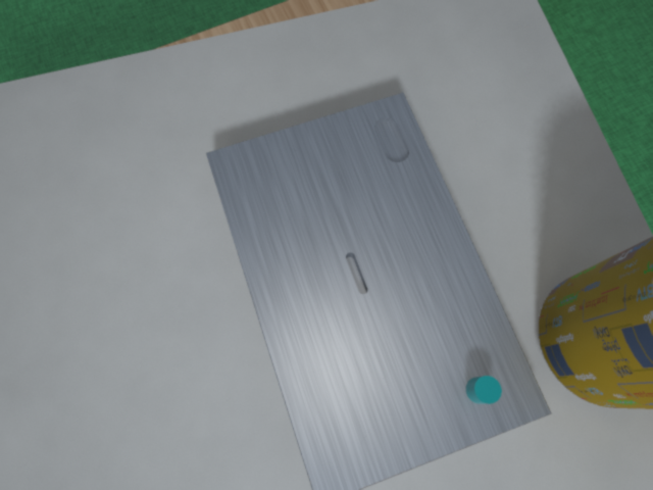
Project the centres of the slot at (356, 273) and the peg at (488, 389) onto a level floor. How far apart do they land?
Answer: Roughly 8.4 cm.
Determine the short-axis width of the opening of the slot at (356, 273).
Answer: Roughly 0.5 cm.
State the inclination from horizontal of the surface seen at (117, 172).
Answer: Roughly 0°.
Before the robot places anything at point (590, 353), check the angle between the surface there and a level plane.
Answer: Roughly 90°.
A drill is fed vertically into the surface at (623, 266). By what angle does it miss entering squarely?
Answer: Roughly 90°.
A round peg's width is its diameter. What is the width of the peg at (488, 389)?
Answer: Roughly 1.3 cm.
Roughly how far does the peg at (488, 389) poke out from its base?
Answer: Roughly 1.5 cm.
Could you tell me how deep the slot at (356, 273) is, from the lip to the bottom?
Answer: Roughly 0.9 cm.
